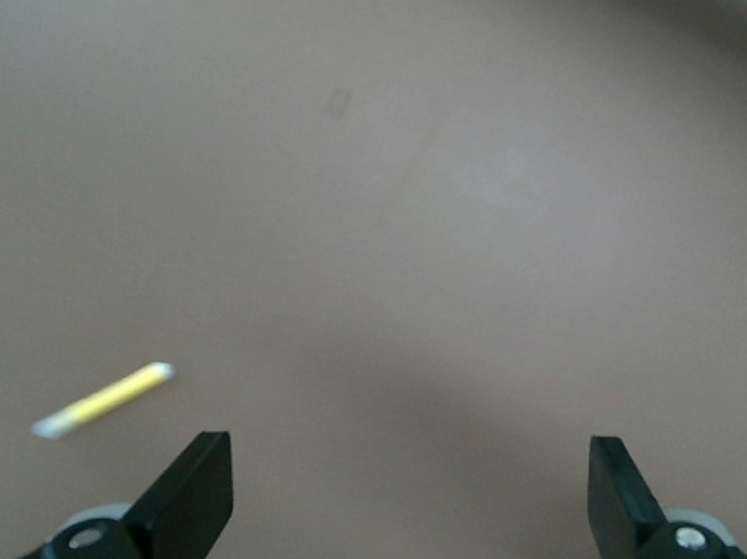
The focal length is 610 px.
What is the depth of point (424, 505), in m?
0.540
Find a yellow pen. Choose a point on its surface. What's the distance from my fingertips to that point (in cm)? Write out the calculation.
Where the fingertips would meet: pixel (412, 448), depth ~ 16.4 cm
Yellow pen: pixel (103, 400), depth ~ 56.1 cm
Ahead = object depth - fingertip depth = 56.1 - 16.4 = 39.7 cm
Right of the fingertips ~ -31.3 cm
Down from the fingertips ~ 10.7 cm
Straight-line distance = sqrt(ahead**2 + right**2 + down**2) = sqrt(39.7**2 + (-31.3)**2 + 10.7**2) = 51.7 cm
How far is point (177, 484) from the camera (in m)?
0.123
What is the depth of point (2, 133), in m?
0.600
